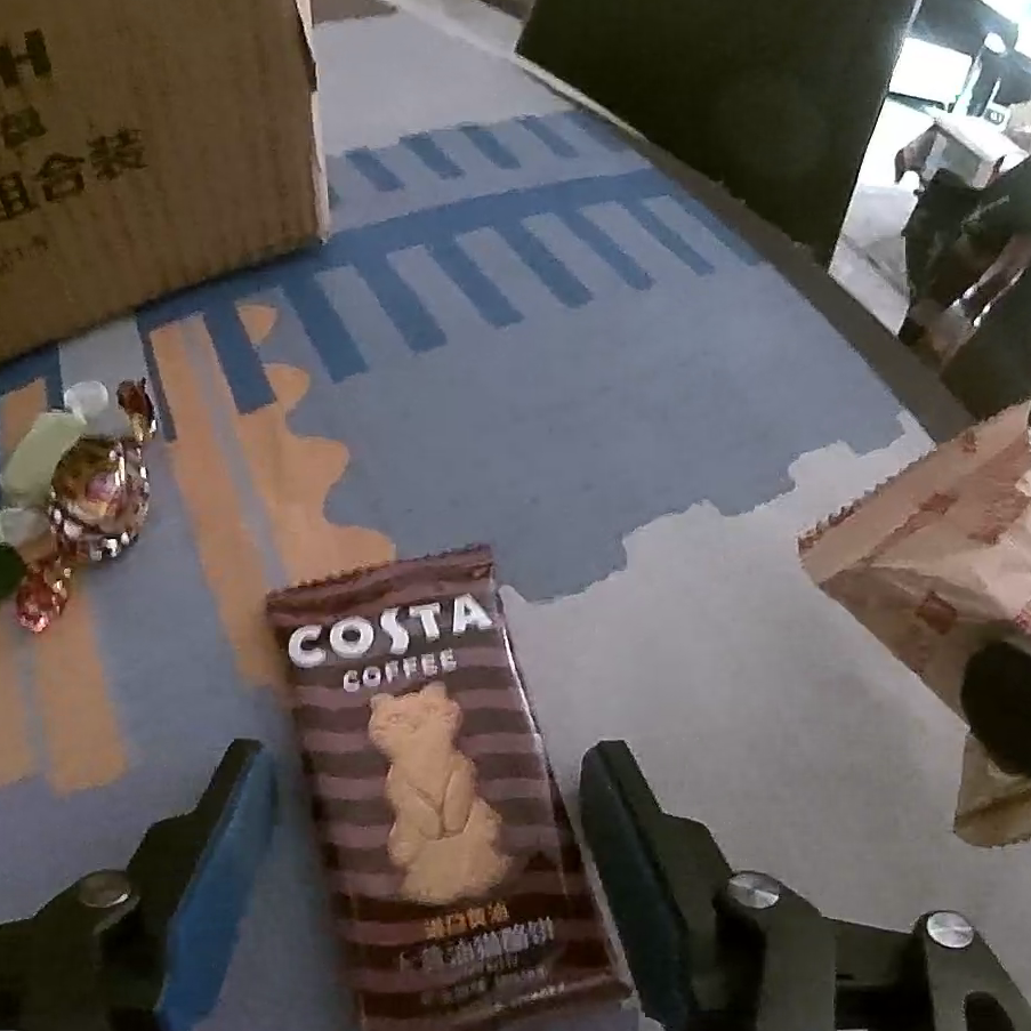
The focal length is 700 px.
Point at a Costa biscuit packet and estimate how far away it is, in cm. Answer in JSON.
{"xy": [971, 547], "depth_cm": 9.0}
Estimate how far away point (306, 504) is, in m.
0.151
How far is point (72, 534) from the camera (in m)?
0.133
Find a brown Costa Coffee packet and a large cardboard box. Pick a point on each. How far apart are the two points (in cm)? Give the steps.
Brown Costa Coffee packet: at (450, 856), depth ≈ 10.8 cm
Large cardboard box: at (7, 94), depth ≈ 10.7 cm
Difference in the image plane ≈ 18.1 cm
Depth difference = 10.8 - 10.7 = 0.1 cm
Straight-line distance = sqrt(difference in the image plane^2 + depth difference^2) = sqrt(18.1^2 + 0.1^2) = 18.1 cm
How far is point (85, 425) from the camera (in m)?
0.154
